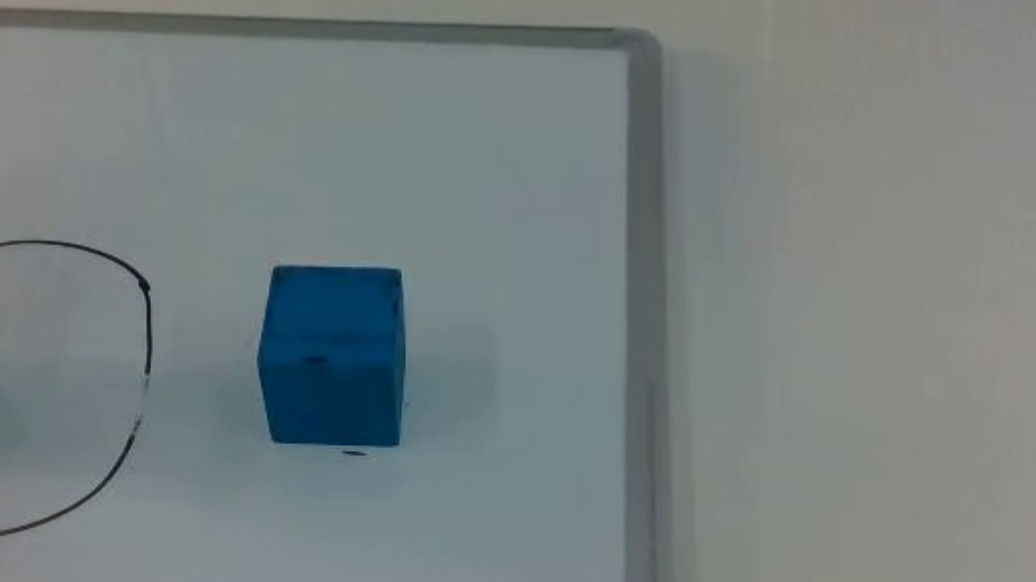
Q1. Suppose the blue cube seen at (334, 340) gets nudged to the right in the picture; would it end up more centred?
A1. yes

Q2. If the blue cube seen at (334, 340) were dragged vertically to the bottom of the photo, would the bottom-left quarter contain it?
A2. yes

